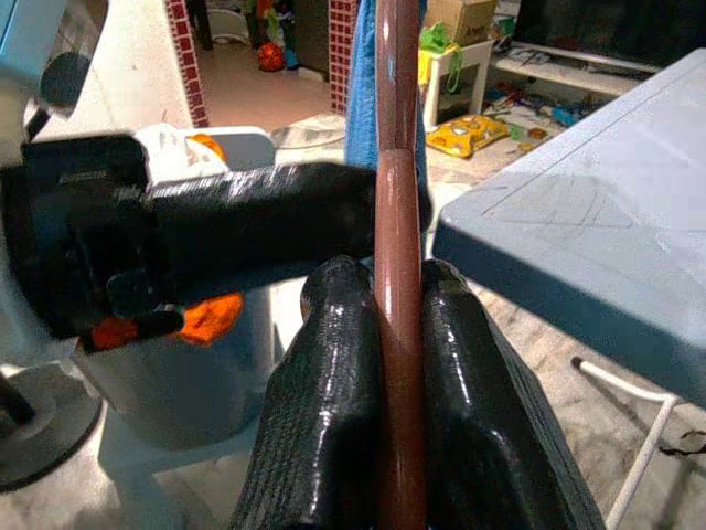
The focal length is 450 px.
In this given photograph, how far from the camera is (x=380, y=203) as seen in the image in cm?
9.1

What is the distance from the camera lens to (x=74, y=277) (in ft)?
0.347

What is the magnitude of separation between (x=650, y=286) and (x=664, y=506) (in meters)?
0.836

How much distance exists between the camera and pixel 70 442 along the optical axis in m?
0.974

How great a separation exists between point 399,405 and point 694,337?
0.876 ft

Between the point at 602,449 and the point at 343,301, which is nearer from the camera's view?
the point at 343,301

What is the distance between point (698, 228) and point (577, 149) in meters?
0.146

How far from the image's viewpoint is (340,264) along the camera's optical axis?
3.66 inches

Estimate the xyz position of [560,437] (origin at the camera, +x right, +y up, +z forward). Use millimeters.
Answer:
(29, -25, 62)

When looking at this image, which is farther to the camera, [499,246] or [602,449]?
[602,449]

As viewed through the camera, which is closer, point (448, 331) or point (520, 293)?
point (448, 331)

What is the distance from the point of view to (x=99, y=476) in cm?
93.5

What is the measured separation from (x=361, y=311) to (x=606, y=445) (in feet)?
3.622

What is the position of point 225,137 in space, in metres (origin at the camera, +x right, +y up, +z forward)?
(-0.205, 0.201, 0.722)

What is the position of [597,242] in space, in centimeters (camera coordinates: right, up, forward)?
(18.0, 1.4, 32.5)

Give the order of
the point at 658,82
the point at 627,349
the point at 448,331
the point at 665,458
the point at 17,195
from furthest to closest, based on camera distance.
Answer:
1. the point at 665,458
2. the point at 658,82
3. the point at 627,349
4. the point at 17,195
5. the point at 448,331

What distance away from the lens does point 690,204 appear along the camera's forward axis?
14.42 inches

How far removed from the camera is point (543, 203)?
366 millimetres

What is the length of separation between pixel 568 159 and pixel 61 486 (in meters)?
1.095

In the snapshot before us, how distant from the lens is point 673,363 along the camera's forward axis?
26.1 cm

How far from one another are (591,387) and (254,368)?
0.834 m

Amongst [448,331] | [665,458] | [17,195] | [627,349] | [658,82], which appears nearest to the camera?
[448,331]

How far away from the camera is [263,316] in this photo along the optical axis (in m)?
0.620
